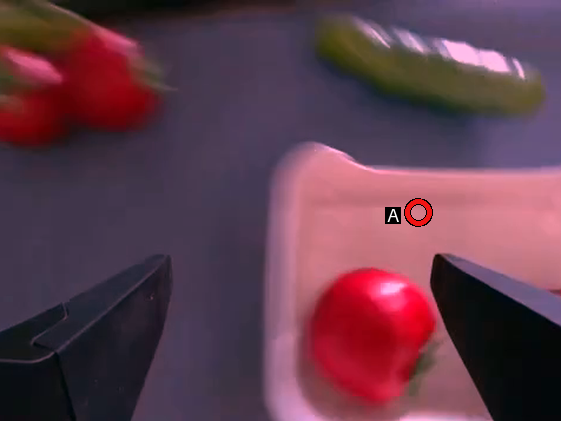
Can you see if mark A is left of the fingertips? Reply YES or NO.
NO
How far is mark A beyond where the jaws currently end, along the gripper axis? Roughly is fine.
Roughly 163 mm
